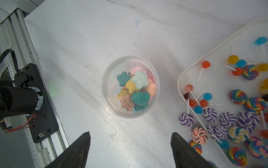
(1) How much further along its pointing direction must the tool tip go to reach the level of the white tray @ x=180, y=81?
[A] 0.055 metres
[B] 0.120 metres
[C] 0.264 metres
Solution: B
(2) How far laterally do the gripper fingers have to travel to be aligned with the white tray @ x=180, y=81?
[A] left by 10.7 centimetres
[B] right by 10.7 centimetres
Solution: B
